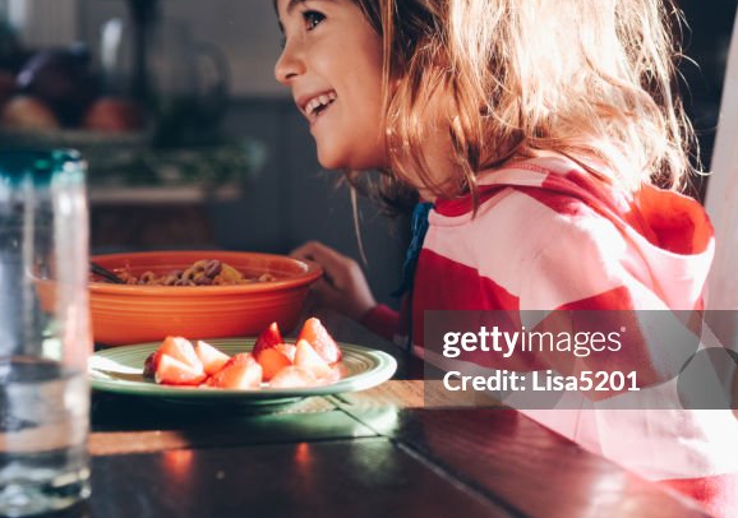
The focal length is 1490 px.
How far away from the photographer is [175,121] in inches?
113

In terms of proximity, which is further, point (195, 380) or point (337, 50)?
point (337, 50)

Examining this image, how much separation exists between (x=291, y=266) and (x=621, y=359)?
0.84ft

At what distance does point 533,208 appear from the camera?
1079 mm

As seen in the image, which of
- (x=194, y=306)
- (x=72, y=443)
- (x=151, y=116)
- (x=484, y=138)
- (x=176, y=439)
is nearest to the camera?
(x=72, y=443)

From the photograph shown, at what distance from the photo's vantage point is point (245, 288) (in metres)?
0.97

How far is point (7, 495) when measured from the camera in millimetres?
621

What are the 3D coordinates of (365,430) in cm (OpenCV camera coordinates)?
(0, 9, 77)

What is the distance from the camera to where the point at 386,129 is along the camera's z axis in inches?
51.0

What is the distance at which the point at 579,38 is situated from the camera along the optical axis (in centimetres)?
130

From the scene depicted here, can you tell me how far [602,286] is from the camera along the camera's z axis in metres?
1.02

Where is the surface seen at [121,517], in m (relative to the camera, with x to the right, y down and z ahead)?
(-0.10, 0.11, 0.62)

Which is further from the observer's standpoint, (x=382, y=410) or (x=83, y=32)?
(x=83, y=32)

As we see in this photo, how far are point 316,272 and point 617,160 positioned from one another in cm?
29

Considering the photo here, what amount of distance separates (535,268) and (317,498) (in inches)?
17.1

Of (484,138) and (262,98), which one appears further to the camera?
(262,98)

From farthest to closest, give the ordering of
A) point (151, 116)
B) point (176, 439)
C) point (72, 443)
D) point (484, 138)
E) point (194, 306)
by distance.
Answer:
1. point (151, 116)
2. point (484, 138)
3. point (194, 306)
4. point (176, 439)
5. point (72, 443)

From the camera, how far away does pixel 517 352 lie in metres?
1.06

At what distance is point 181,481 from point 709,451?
49 centimetres

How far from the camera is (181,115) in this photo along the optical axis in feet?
9.50

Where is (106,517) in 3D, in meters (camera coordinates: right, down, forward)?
(-0.11, 0.11, 0.62)

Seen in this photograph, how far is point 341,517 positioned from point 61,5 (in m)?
2.90

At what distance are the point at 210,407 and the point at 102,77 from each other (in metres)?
2.42
